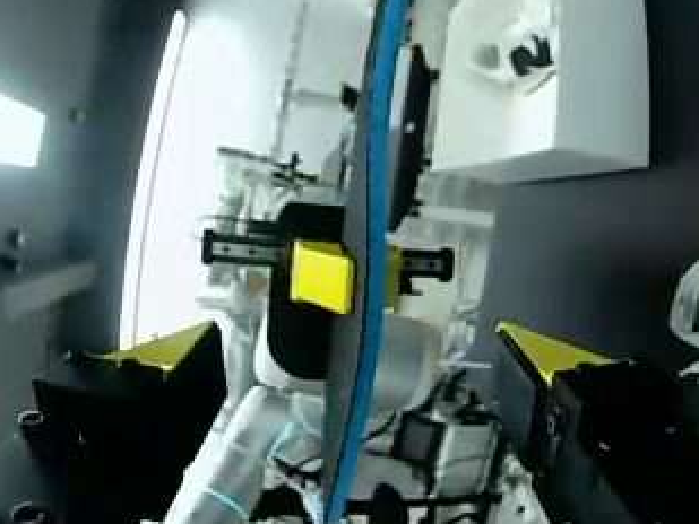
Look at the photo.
Prompt: Point (326, 48) closer than 700 centimetres to the lens?
A. No
B. Yes
Response: B.

Prompt: Point (125, 224) closer than 380 centimetres to the lens?
A. Yes
B. No
Response: B.

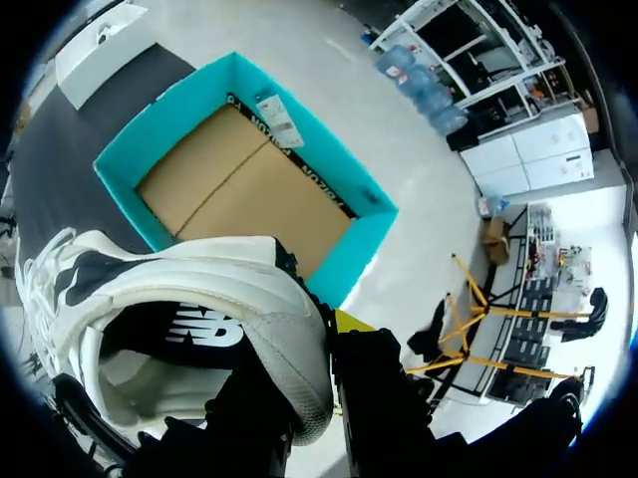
Prompt: The white sneaker at (190, 289) closer than 13 centimetres to the lens?
A. No
B. Yes
Response: B.

Prompt: Point (330, 54) closer than 300 centimetres to the lens?
A. Yes
B. No
Response: A.

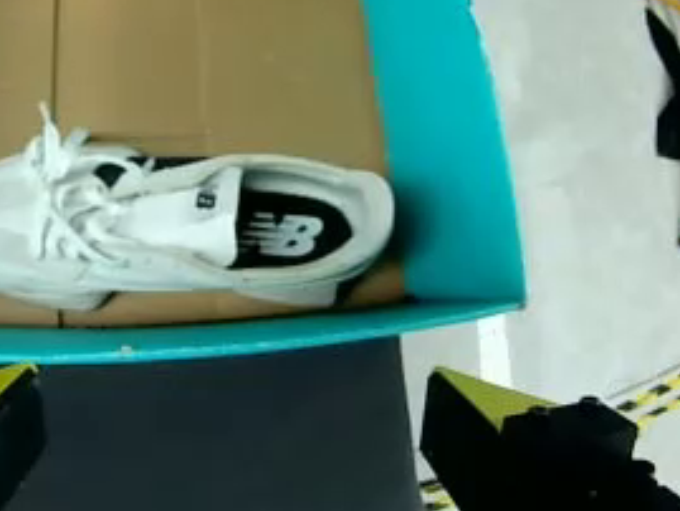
Prompt: Point (183, 398) closer than 89 centimetres to the lens?
A. Yes
B. No
Response: A.

Prompt: Point (549, 64) closer than 80 centimetres to the lens?
A. No
B. Yes
Response: A.

